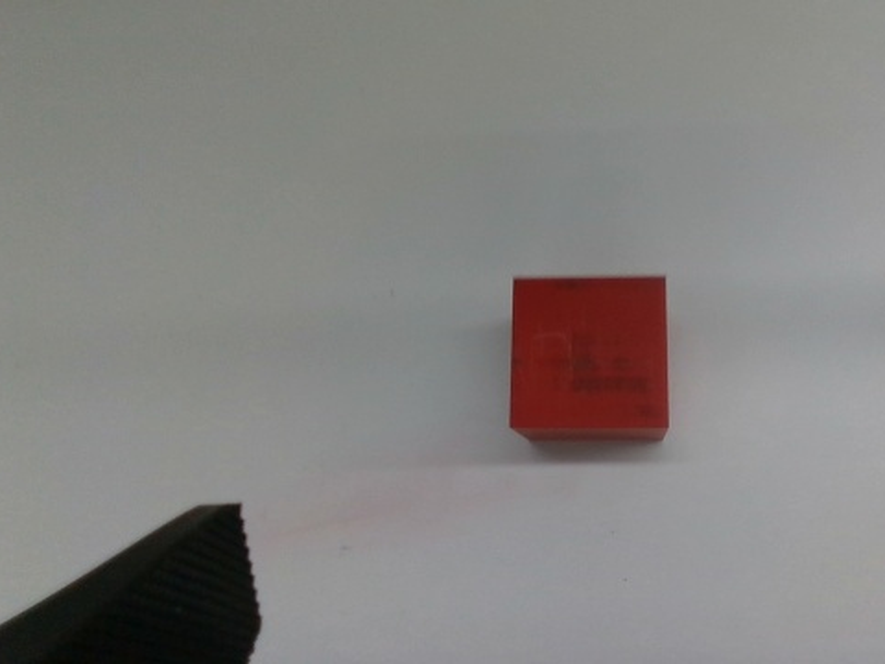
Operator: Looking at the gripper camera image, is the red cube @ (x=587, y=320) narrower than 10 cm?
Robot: yes
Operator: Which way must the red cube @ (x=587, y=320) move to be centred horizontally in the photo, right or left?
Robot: left
